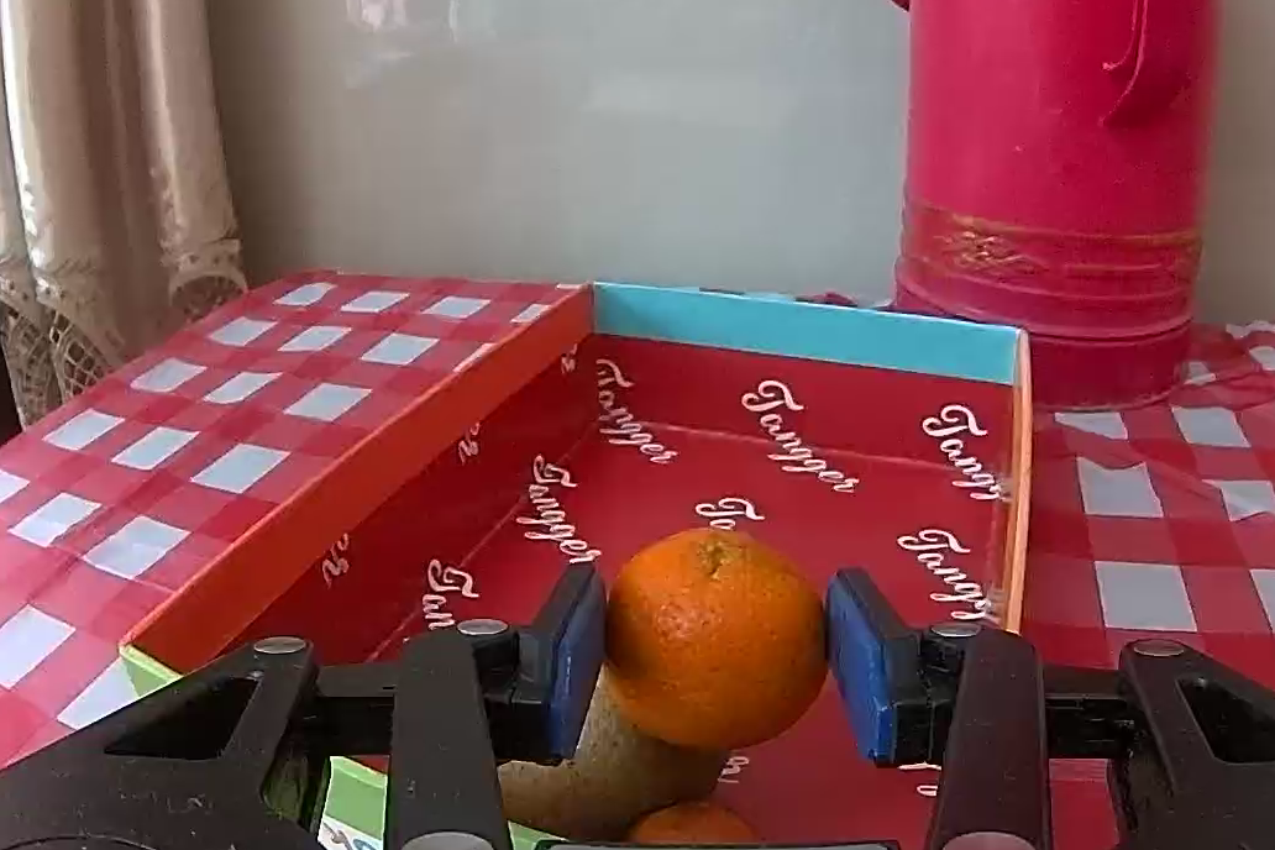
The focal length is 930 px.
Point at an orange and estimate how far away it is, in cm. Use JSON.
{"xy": [715, 654], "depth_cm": 12.6}
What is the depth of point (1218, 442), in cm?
34.6
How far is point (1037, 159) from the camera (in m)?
0.347
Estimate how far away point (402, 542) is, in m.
0.251
